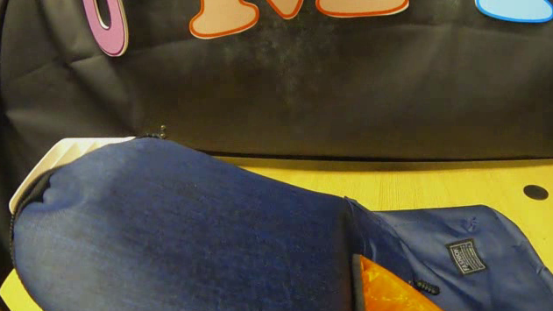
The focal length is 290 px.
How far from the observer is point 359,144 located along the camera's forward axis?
0.497 m

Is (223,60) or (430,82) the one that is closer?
(430,82)

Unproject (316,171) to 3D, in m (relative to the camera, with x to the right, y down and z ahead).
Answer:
(0.078, 0.035, 0.545)

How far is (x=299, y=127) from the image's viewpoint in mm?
510

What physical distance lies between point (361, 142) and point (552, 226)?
385 mm

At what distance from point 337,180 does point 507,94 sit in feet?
1.203

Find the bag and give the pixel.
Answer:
(197,273)

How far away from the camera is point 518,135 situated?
0.391 metres

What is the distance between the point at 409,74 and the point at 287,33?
0.213 metres

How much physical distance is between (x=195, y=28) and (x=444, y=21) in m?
0.404

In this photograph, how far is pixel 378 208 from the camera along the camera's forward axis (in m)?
0.413

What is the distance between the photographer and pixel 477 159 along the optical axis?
1.510 ft

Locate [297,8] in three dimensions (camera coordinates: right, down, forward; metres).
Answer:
(0.020, -0.257, 0.381)

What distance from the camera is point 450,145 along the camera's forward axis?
1.466 ft

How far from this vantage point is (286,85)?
468 millimetres

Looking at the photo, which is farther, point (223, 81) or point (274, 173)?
point (274, 173)

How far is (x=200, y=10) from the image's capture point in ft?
1.307

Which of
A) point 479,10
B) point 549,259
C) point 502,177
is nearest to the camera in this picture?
point 549,259
